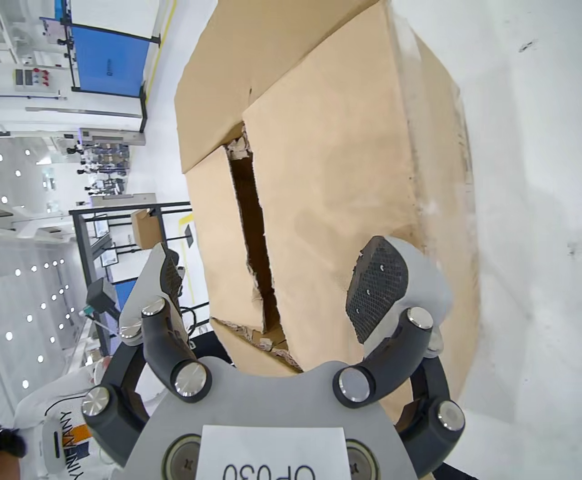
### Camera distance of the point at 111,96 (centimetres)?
Its depth is about 365.5 cm.

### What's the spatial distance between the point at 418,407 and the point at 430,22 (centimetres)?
Best guess: 31.1 cm.

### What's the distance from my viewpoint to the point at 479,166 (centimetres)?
About 18.5 cm from the camera.

